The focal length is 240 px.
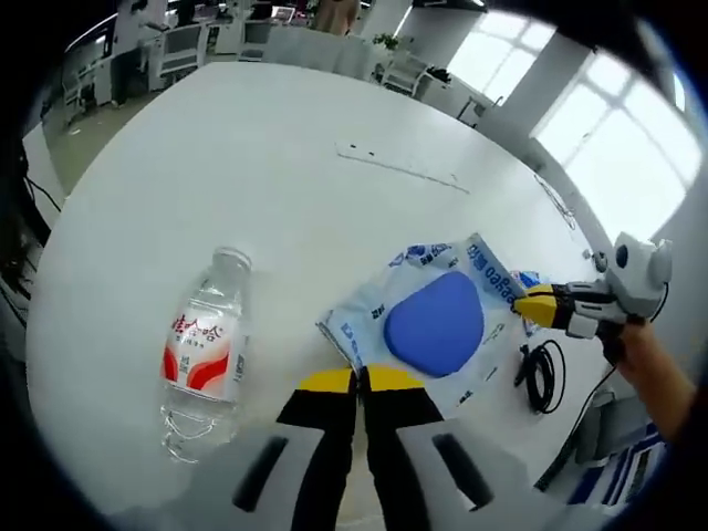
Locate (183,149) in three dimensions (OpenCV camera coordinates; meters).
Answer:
(-0.255, -0.163, 0.233)

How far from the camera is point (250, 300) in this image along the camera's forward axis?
0.594 feet

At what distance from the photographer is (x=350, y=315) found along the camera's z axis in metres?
0.131

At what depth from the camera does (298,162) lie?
29.4 cm

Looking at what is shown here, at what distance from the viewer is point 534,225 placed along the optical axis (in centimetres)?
54.9

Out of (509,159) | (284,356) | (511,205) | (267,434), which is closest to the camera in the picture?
(267,434)

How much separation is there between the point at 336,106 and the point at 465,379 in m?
0.559

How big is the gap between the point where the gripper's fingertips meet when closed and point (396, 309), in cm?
4.5

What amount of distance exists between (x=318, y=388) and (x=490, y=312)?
188mm

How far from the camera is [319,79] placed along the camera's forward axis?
55.8 centimetres

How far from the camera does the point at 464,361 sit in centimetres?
16.5

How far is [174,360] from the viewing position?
9.1 cm

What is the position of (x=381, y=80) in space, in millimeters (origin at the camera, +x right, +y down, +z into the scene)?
(270, -2370, 2329)

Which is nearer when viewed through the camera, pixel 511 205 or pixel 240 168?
pixel 240 168

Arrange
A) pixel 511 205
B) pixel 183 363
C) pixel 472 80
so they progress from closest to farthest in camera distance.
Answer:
1. pixel 183 363
2. pixel 511 205
3. pixel 472 80

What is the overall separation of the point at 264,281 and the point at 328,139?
274mm

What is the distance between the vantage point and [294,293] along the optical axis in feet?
0.655

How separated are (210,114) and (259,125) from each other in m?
0.114

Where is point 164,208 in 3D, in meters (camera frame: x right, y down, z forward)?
(-0.217, -0.060, 0.184)

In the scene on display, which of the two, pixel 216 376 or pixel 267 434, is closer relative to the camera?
pixel 267 434

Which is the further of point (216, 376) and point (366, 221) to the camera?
point (366, 221)

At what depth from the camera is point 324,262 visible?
227 mm

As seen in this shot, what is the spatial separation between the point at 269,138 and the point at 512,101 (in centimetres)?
321.0

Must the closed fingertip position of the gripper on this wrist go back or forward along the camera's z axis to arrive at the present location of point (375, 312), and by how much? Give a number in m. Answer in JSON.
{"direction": "forward", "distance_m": 0.019}

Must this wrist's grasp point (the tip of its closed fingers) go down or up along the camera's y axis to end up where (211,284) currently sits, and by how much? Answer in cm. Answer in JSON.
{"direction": "up", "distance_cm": 3.6}

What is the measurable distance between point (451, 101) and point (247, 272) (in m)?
3.547

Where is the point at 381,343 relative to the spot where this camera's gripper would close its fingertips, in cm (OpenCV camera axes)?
(1.5, -0.1, 1.3)
